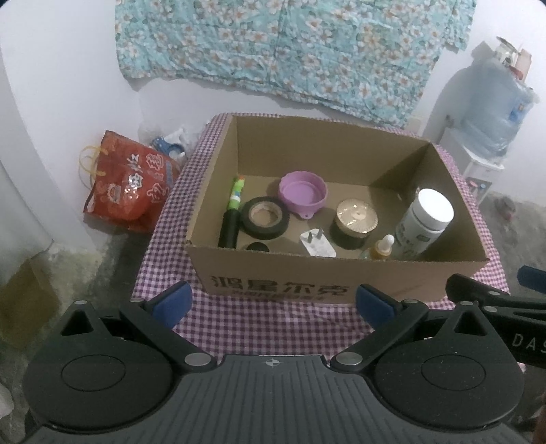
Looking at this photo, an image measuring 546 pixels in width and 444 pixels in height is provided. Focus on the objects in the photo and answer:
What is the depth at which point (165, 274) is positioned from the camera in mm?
290

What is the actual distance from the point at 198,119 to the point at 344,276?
1.003m

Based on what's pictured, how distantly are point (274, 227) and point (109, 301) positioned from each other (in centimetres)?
72.3

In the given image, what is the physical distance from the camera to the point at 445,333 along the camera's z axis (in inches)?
2.48

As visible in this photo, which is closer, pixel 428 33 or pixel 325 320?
pixel 325 320

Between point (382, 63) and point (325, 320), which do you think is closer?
point (325, 320)

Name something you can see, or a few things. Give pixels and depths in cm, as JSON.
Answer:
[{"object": "white plug adapter", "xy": [317, 244], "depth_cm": 26.8}, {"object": "gold-lidded jar", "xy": [353, 222], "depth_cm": 29.9}, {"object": "cardboard box", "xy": [338, 277], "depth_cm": 22.1}, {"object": "small dropper bottle", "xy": [382, 251], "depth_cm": 22.5}, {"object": "purple collapsible bowl", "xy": [302, 193], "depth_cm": 36.6}, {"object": "tall white-capped bottle", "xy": [425, 222], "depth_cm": 23.9}]

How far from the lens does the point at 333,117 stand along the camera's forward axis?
0.962m

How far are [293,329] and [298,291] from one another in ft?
0.151

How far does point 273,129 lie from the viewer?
1.092ft

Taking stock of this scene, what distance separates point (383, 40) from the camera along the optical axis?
669mm

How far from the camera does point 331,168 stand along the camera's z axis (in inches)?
14.90

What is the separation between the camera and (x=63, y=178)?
1.831 feet

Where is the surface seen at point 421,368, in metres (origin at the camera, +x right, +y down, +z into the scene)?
(0.038, 0.037, 0.051)

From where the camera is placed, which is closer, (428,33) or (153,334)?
(153,334)

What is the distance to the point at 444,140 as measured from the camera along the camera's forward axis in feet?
2.980

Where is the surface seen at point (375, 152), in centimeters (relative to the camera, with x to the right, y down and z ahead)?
(14.8, -10.7, 34.7)
